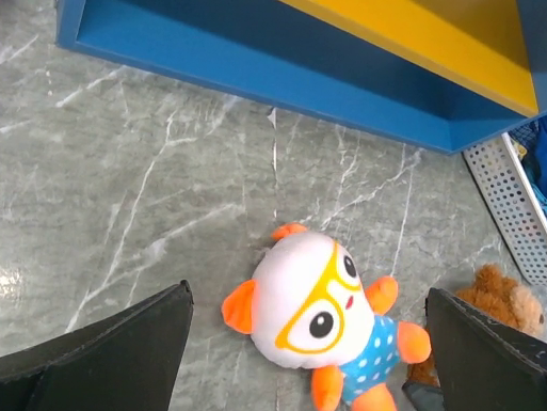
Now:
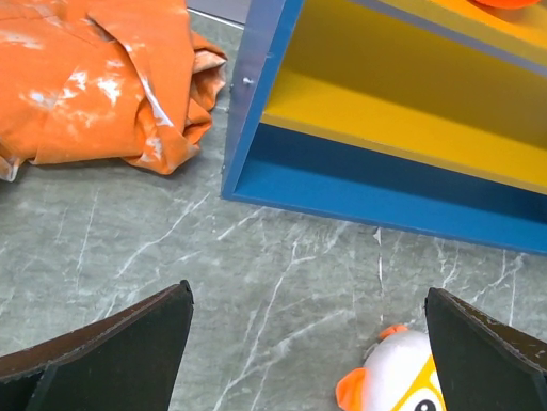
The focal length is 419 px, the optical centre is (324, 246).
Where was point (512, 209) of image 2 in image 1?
[415, 100]
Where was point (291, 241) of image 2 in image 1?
[164, 117]
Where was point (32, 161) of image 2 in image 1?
out of view
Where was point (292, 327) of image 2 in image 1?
[168, 224]
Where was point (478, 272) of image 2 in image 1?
[377, 166]
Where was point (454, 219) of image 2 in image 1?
[358, 105]
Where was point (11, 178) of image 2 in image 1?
out of view
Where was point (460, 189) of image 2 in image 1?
[365, 70]
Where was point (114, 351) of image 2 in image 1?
on the gripper
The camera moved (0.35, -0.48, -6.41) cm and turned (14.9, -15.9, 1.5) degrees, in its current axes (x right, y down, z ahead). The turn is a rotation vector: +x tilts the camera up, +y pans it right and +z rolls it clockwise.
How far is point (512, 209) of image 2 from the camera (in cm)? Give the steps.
In image 1: (415, 100)
Lens distortion: small
Corrected for the turn = (415, 100) rotated by (-14.9, 15.9, -1.5) degrees = (536, 202)
Parallax in x = 536 - 512 = 24 px
Pixels from centre = 536 - 324 = 212 px
Depth = (focal length · move right - pixels from centre · move ahead) / parallax = (419 · 0.35 - 212 · (-6.41)) / 24 = (146.65 - (-1358.92)) / 24 = 1505.57 / 24 = 62.7 cm
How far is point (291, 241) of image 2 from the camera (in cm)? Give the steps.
In image 1: (164, 117)
Lens distortion: small
Corrected for the turn = (164, 117) rotated by (-14.9, 15.9, -1.5) degrees = (290, 237)
Parallax in y = 237 - 241 = -4 px, too small to triangulate
Depth by eye ≈ 47.2 cm
